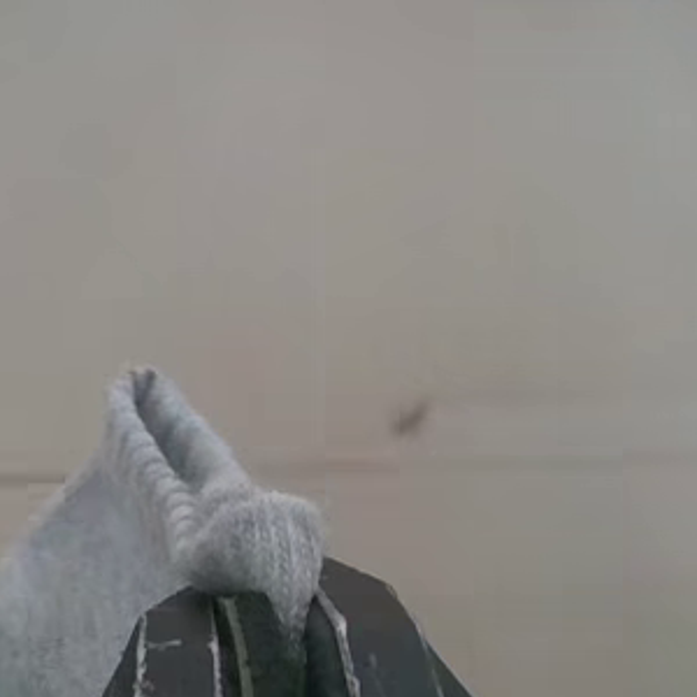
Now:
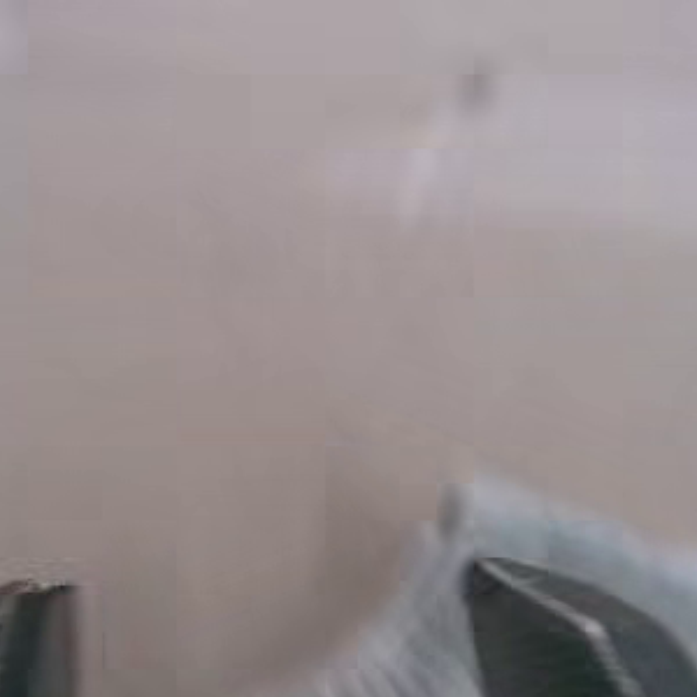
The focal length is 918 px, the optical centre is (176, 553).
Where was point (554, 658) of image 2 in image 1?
on the gripper
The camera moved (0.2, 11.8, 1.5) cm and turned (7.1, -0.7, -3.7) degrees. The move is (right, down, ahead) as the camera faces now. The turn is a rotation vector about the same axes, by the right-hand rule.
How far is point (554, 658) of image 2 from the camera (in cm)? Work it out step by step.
Same point in image 1: it moves with the camera, so can't triangulate
Estimated depth ≈ 7.7 cm
